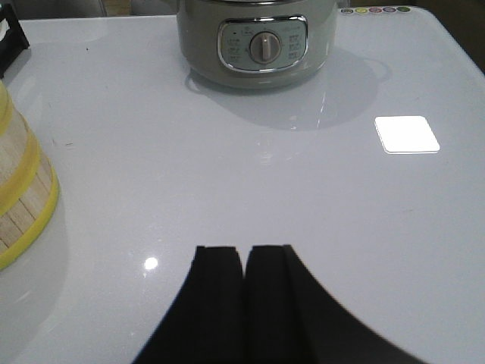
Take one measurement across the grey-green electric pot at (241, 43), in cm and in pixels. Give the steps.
Actual size ~ 22.7 cm
Opposite edges: (180, 44), (332, 44)
Size in pixels = 332 - 180 = 152 px
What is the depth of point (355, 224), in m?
0.394
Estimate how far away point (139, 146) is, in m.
0.495
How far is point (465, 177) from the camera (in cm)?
43.9
